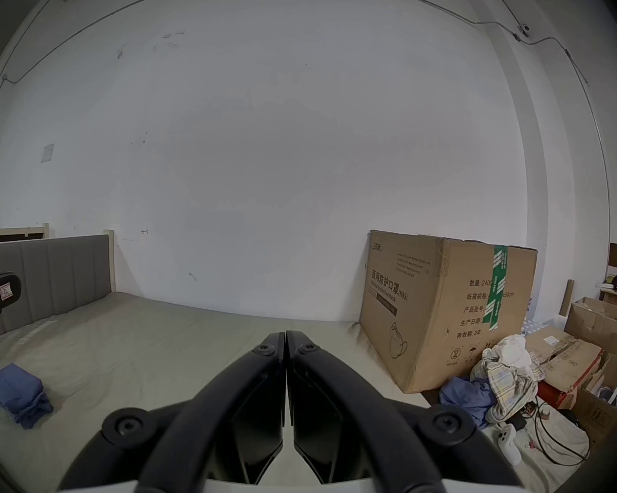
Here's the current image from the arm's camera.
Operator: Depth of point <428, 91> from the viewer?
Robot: 1082 mm
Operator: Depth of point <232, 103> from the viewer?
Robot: 1026 mm
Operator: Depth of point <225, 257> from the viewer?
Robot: 1110 mm
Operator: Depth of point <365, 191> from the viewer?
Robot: 1127 mm
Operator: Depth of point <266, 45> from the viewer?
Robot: 993 mm
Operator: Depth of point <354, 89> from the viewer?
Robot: 1061 mm
